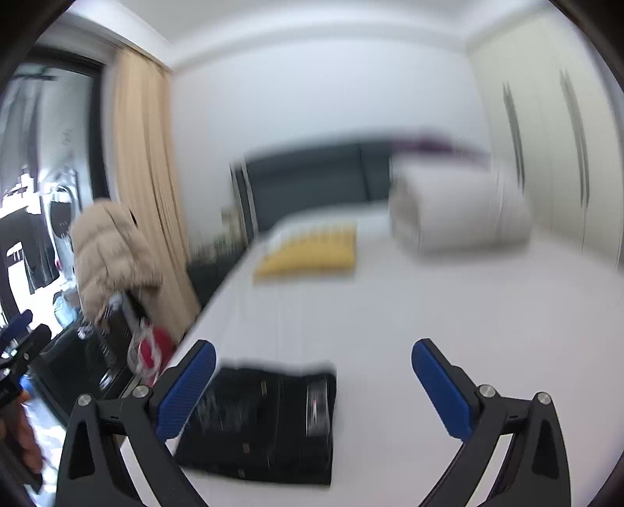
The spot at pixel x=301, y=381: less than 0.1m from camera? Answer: nope
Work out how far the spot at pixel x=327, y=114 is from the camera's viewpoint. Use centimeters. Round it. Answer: 157cm
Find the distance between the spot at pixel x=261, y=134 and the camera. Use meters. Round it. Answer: 1.63m
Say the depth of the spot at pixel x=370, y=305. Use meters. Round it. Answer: 0.66m
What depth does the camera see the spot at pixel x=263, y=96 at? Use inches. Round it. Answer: 60in
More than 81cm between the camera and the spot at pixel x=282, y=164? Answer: yep
